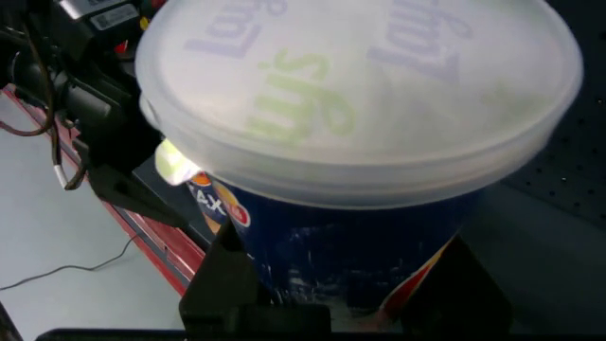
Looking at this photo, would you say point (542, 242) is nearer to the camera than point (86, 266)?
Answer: yes
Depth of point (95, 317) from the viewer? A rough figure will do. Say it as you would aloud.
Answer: one hundred twenty centimetres
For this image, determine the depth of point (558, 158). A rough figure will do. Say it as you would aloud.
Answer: thirty-two centimetres
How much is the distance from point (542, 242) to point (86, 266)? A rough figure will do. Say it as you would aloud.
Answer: one hundred fifty-eight centimetres
